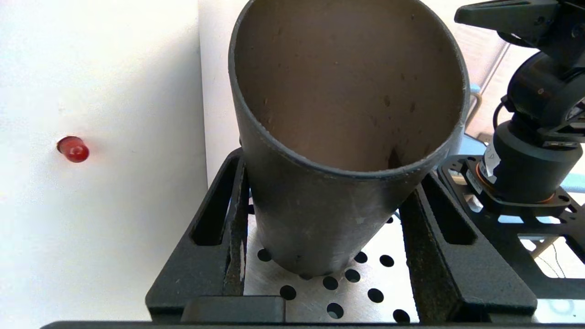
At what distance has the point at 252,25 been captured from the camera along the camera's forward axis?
0.118 meters

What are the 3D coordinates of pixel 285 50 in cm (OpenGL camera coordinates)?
(-0.4, 5.7, -14.3)

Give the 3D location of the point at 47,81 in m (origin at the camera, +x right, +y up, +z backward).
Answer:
(-0.065, 0.023, -0.078)

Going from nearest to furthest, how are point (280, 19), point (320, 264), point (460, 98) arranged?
point (460, 98)
point (280, 19)
point (320, 264)

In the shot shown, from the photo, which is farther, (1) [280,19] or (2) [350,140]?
(2) [350,140]

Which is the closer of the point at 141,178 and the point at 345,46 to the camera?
the point at 141,178

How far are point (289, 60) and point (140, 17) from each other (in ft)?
0.249

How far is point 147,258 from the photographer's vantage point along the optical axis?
0.449 feet

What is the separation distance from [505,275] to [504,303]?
0.011 metres

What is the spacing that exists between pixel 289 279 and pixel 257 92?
10.1 centimetres

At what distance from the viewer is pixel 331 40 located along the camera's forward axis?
0.482 feet

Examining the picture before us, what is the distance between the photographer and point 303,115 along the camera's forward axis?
177mm

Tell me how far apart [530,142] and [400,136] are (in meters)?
0.277

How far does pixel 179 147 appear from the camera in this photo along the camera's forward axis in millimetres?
119

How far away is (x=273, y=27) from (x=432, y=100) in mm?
75

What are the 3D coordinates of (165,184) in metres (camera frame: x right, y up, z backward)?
(-0.053, -0.007, -0.122)

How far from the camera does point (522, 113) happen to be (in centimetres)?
32.3

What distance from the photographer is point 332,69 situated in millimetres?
158

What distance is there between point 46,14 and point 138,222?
0.078 m

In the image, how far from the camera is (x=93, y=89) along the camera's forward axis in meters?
0.085

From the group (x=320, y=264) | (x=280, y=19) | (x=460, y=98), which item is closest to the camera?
(x=460, y=98)

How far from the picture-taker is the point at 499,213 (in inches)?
13.97

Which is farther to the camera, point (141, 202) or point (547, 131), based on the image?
point (547, 131)
